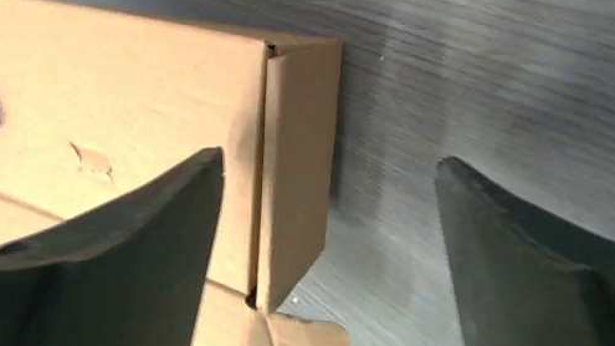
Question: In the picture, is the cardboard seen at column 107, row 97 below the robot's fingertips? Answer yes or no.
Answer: no

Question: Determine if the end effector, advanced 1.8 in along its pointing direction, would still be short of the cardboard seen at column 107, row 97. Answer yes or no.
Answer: no

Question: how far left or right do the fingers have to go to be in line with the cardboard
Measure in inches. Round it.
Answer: left: 3 in

